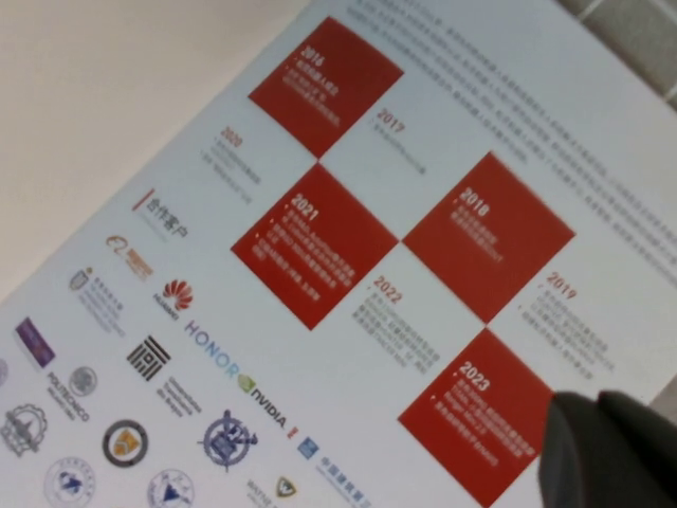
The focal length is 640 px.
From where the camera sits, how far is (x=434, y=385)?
24.5 cm

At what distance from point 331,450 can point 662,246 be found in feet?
0.493

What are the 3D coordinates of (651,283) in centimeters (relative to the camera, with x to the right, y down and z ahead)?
(12.1, 0.6, 24.8)

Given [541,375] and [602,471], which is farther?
[541,375]

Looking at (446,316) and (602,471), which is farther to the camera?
(446,316)

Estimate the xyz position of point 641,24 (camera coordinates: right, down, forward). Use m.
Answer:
(0.129, -0.103, 0.273)

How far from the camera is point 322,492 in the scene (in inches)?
9.50

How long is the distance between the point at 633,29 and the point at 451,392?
6.74 inches

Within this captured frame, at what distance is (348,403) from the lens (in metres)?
0.247

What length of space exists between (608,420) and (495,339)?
0.477 feet

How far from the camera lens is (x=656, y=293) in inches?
9.74

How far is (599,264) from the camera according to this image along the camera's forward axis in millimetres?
250

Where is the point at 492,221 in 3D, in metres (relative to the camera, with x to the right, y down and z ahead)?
(0.062, -0.018, 0.256)

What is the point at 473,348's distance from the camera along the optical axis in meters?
0.247

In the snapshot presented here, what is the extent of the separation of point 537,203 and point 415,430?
0.333 ft

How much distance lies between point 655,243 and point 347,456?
0.144 m

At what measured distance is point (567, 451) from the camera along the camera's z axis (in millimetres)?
103

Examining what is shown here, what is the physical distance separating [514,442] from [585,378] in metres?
0.036

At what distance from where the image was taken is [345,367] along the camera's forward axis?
0.819 ft

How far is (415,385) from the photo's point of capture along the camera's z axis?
9.68 inches
